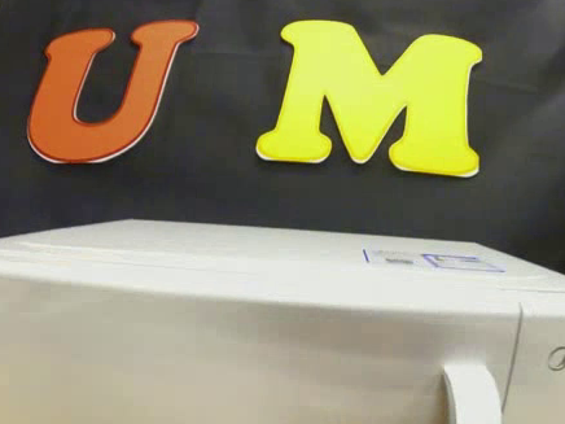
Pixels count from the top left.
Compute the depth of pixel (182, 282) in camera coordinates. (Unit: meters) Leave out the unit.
0.158
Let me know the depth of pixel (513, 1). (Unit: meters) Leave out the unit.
0.610
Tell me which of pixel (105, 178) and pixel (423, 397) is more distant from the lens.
pixel (105, 178)
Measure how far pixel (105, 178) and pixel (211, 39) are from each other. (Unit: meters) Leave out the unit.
0.296
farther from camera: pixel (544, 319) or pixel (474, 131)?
pixel (474, 131)
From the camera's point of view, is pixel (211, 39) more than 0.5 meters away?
yes
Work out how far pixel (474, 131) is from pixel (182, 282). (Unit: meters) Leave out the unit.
0.568
